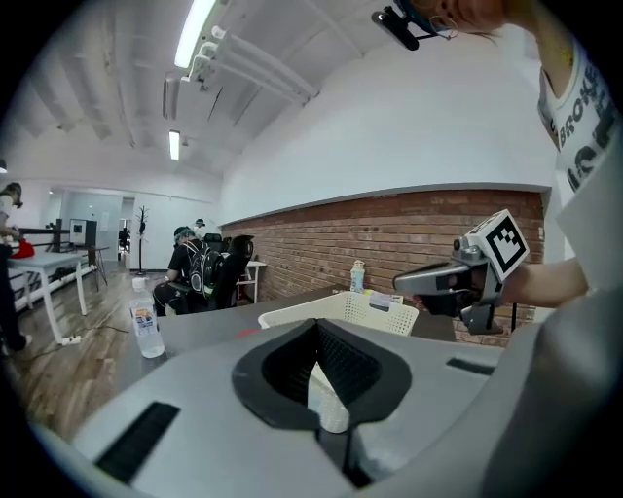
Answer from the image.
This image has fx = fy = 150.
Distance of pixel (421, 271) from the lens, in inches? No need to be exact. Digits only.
7

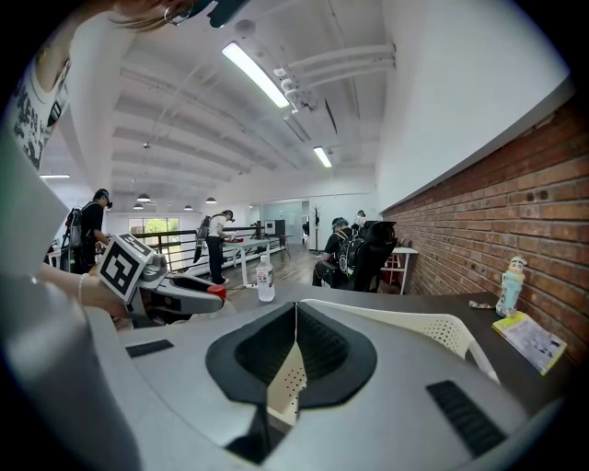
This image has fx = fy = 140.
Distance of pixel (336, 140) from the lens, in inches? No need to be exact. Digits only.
121

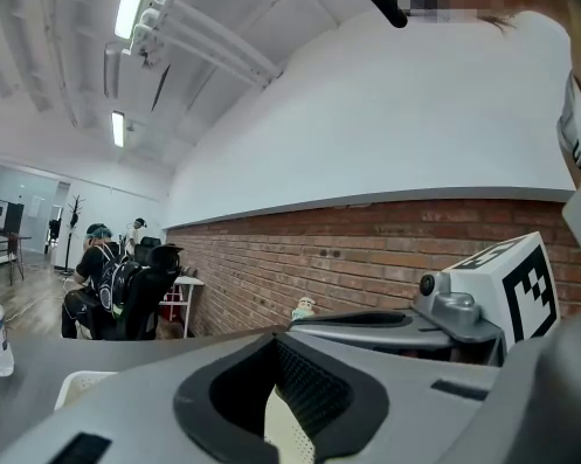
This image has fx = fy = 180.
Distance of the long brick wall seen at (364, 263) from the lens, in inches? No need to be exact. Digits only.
29

